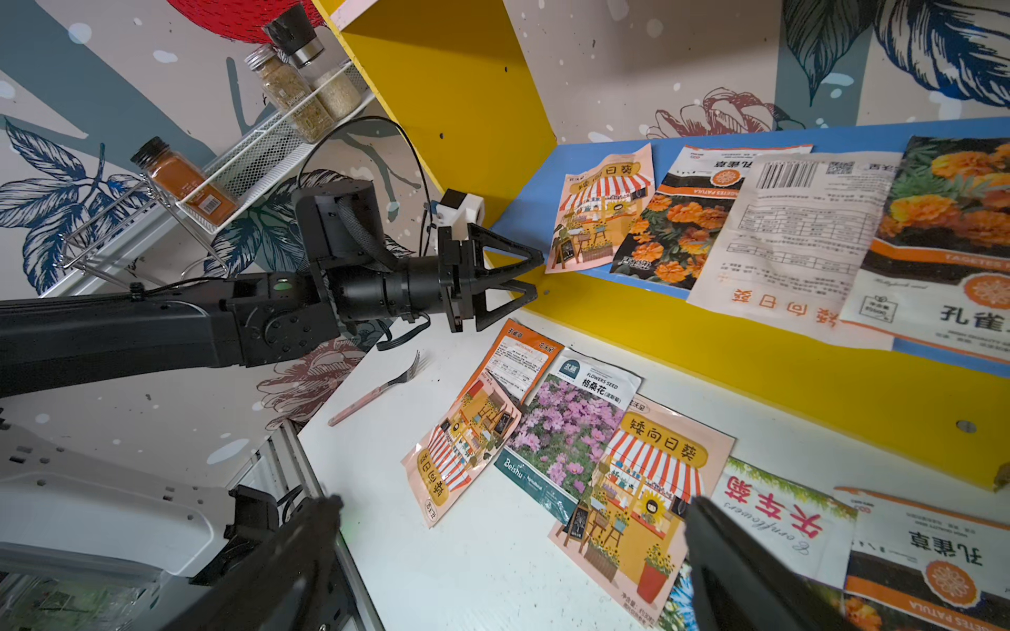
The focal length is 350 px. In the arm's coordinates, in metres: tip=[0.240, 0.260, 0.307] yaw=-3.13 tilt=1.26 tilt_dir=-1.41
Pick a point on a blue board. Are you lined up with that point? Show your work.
Blue board: at (524, 224)
Spot straight below the gripper: (661, 626)
Offset right in the image ≈ -0.048 m
Offset up in the image ≈ 0.369 m
Image right, in the arm's axes = (cos(yaw), sin(yaw)) = (cos(-3.13), sin(-3.13)) = (-1.000, -0.012)
Image up, in the arm's axes = (-sin(yaw), cos(yaw)) = (0.012, -1.000)
Move = offset right × image right + offset up × image up = -0.048 × (-1.000, -0.012) + 0.369 × (0.012, -1.000) = (0.052, -0.368) m
Target = tip + move = (0.240, 0.260) + (0.052, -0.368) = (0.292, -0.108) m
Length of the move = √(0.052² + (-0.368)²) = 0.372 m
Lined up (within 0.02 m)? 0.372 ≥ 0.02, so no
